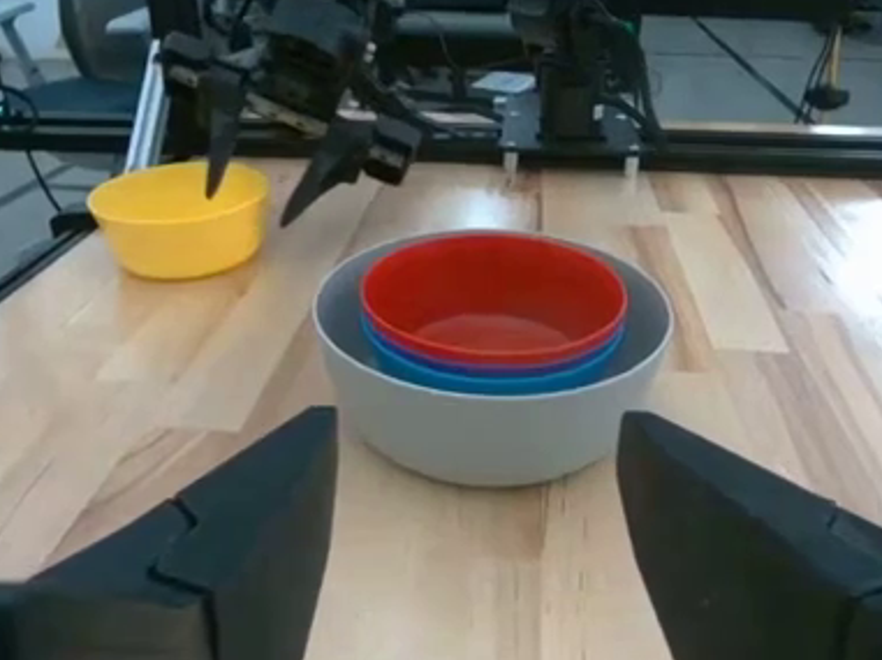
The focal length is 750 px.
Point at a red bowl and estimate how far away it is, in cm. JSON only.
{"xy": [482, 299], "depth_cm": 38.5}
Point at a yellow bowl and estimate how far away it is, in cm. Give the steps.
Location: (184, 235)
Endpoints: (105, 234), (265, 205)
Apparent span = √((265 - 105)² + (234 - 205)²) = 163 px
Real span ≈ 10.1 cm
Distance = focal length · real span / apparent span = 750 · 10.1 / 163 = 46.5 cm
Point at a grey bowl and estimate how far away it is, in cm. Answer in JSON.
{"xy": [478, 441], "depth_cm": 28.3}
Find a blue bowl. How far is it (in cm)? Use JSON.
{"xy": [406, 369], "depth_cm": 29.6}
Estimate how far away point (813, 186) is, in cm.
64.0
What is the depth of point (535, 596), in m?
0.267
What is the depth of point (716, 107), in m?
3.227
